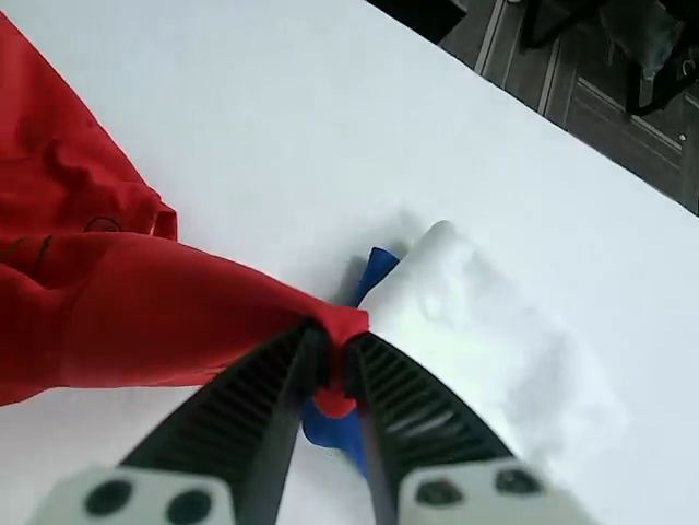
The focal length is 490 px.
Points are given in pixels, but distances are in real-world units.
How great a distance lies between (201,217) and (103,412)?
4.59 inches

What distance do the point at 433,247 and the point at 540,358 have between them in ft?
0.294

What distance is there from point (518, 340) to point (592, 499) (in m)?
0.141

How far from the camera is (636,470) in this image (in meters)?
0.356

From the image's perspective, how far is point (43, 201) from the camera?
0.808 feet

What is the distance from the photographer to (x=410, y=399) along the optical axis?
102 mm

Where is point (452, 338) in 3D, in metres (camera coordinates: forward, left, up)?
(0.270, -0.051, -0.041)

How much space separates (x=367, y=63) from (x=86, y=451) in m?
0.305

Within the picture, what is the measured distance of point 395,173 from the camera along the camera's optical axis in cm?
35.0

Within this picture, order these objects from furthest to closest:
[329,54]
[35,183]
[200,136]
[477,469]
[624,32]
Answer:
[624,32], [329,54], [200,136], [35,183], [477,469]

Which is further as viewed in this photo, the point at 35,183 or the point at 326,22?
the point at 326,22

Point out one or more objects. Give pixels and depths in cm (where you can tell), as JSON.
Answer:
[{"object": "crumpled red cotton shirt", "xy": [131, 306]}, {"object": "blue shirt", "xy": [375, 271], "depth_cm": 30.2}, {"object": "folded white cloth", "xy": [481, 328], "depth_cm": 28.2}]

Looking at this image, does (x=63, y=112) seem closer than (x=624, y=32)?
Yes

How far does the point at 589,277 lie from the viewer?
1.280ft

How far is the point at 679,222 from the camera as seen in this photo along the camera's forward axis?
1.477ft

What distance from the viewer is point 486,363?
278mm

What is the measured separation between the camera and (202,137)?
306 mm

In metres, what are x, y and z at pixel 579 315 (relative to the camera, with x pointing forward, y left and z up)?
(0.376, -0.167, -0.040)
